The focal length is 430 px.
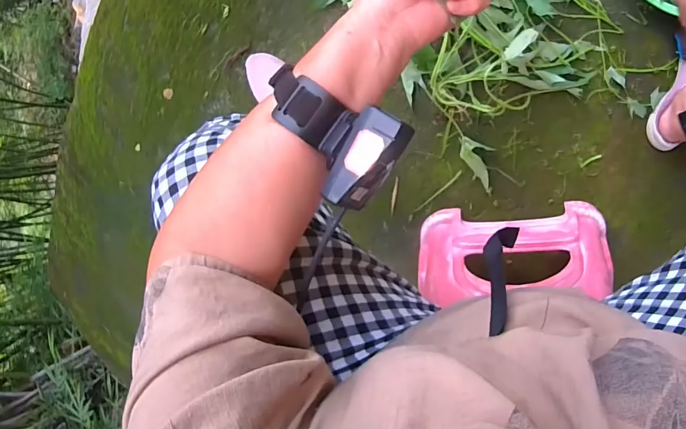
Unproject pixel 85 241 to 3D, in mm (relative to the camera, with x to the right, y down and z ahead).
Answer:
(-960, 138, 1375)

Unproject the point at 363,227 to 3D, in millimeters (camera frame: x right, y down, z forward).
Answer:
(42, 26, 883)

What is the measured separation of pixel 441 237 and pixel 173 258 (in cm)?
54.4

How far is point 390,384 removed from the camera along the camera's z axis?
0.822ft

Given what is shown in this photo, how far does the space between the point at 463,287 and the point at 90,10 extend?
216.5 cm

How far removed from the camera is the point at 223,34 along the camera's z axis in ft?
2.768

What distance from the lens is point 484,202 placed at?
77.2cm

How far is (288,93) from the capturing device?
10.99 inches

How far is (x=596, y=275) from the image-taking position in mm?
544

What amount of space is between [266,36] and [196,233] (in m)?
0.658

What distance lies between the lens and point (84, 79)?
3.575 feet

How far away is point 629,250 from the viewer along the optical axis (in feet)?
2.329

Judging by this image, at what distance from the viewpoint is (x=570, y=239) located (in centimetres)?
60.7

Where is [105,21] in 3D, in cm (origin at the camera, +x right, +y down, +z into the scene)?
(-69.1, -47.7, 96.8)

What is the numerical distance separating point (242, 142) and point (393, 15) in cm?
13.5

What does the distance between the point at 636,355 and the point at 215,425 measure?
0.248 m

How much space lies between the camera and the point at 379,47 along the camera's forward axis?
27.8 centimetres
